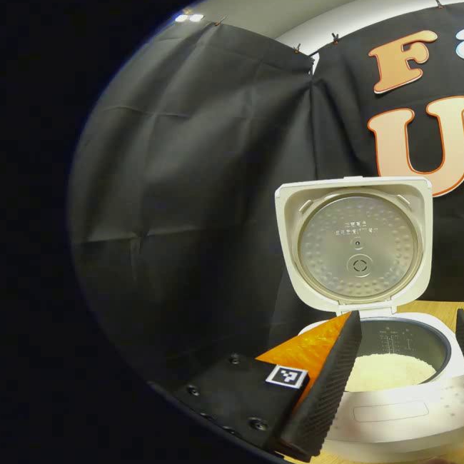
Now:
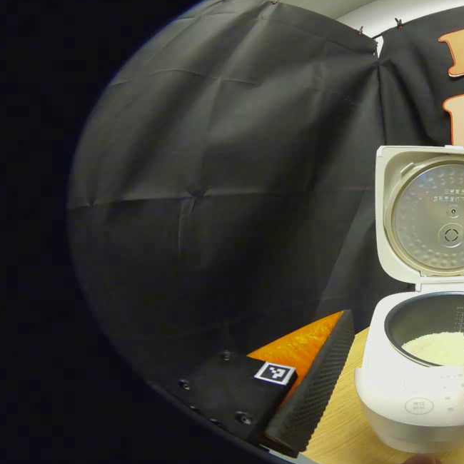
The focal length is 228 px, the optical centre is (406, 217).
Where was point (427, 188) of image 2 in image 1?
[327, 224]
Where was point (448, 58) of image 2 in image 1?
[375, 73]
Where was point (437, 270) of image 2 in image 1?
[354, 299]
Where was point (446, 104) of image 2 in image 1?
[371, 123]
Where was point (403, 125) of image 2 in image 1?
[334, 147]
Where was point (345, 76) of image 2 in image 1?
[275, 100]
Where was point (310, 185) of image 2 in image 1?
[243, 216]
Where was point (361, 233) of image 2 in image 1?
hidden
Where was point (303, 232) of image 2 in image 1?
[242, 263]
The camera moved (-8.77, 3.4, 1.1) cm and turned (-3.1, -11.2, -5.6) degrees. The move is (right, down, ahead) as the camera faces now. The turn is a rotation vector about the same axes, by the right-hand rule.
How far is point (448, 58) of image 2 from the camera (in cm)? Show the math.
Match in image 1: (375, 73)
Lens distortion: too large to triangulate
Depth by eye ≈ 69.5 cm
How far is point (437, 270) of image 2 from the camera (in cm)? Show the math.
Match in image 1: (354, 299)
Lens distortion: too large to triangulate
Depth by eye ≈ 39.7 cm
